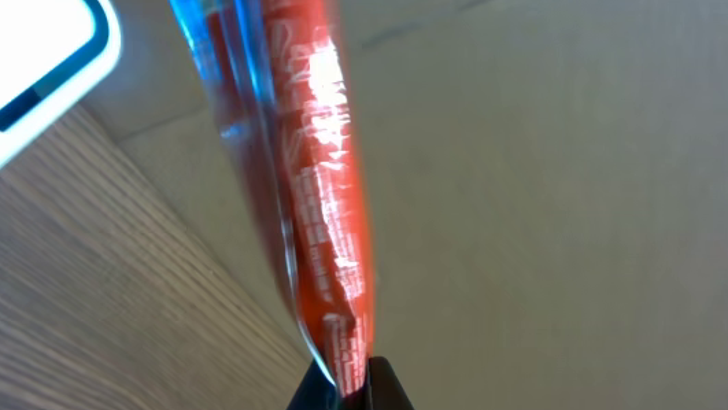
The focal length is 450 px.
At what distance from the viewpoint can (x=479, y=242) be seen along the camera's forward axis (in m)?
0.351

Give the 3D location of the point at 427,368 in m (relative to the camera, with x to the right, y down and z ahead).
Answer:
(0.067, 0.175, 0.472)

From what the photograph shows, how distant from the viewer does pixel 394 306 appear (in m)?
0.406

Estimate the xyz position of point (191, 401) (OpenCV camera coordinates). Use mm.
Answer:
(-110, 125, 277)

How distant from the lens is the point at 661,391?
49.0 cm

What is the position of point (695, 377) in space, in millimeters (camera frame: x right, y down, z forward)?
(353, 184, 469)

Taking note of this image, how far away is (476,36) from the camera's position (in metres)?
0.251

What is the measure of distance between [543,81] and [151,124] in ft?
0.806

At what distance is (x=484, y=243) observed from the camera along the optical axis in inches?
13.87

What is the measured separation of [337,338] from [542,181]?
0.273 m

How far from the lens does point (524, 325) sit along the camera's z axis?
41.9 centimetres

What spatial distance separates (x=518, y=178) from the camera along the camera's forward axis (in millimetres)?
312

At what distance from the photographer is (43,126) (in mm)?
156

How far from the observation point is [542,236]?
1.137 ft

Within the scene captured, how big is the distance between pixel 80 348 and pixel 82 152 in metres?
0.109

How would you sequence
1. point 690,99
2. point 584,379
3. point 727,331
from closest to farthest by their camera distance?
point 690,99 → point 727,331 → point 584,379

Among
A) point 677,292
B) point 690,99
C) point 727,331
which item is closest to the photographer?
point 690,99

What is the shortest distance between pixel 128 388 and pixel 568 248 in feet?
1.053

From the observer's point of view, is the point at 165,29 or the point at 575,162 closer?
the point at 165,29

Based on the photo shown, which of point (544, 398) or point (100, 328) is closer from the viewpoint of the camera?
point (100, 328)

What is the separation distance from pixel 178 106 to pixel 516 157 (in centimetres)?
22.2

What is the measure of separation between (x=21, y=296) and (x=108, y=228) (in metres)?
0.063

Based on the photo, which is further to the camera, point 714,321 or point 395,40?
point 714,321
